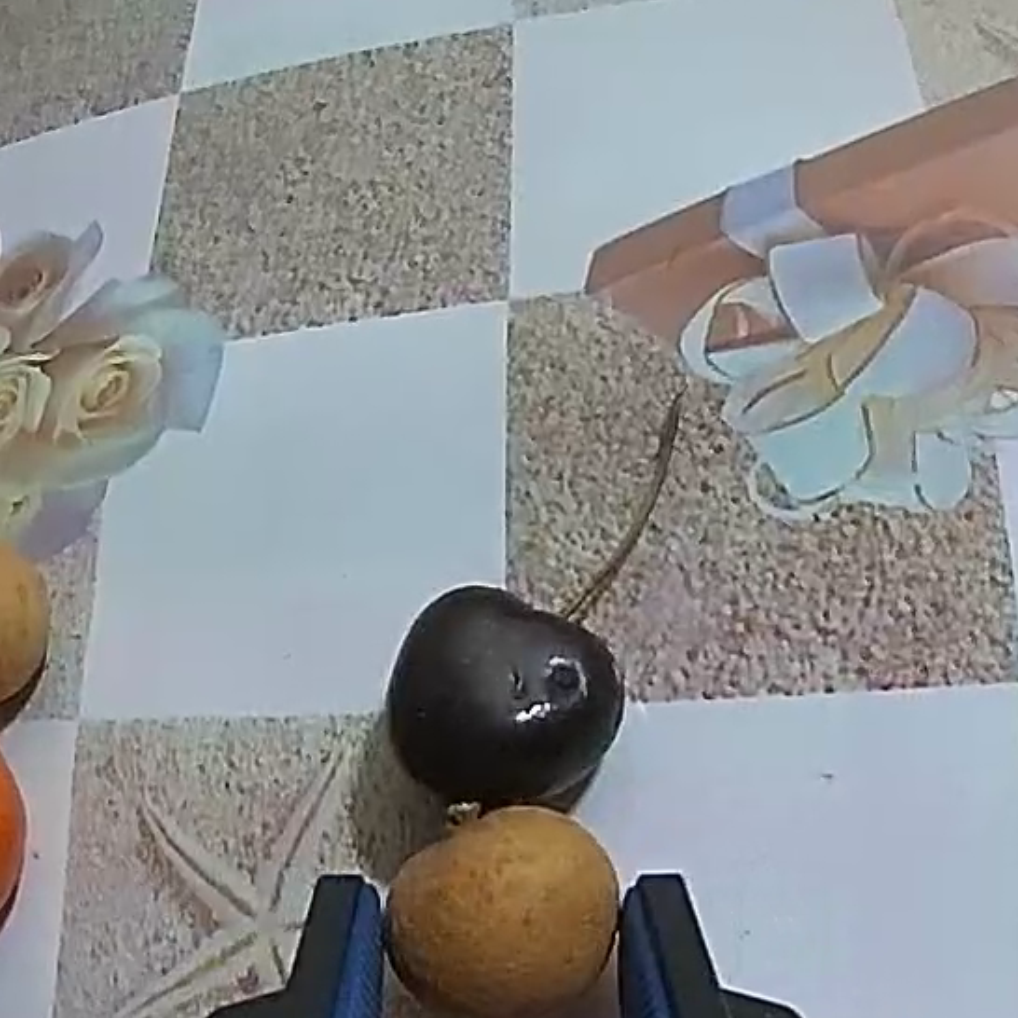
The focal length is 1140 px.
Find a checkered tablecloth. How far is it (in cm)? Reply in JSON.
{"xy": [345, 530], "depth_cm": 16.2}
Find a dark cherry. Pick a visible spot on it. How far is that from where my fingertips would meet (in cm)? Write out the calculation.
Where the fingertips would meet: at (496, 931), depth ≈ 12.9 cm
Dark cherry: at (504, 716), depth ≈ 12.9 cm
Ahead = object depth − fingertip depth = 12.9 − 12.9 = 0.0 cm
Right of the fingertips ≈ 0.1 cm
Down from the fingertips ≈ -2.5 cm
Total distance = √(ahead² + right² + down²) = √(0.0² + 0.1² + (-2.5)²) = 2.5 cm
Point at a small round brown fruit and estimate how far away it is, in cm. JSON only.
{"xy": [504, 916], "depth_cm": 11.5}
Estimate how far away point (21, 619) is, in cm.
15.9
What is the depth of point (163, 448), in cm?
17.6
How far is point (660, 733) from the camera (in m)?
0.141
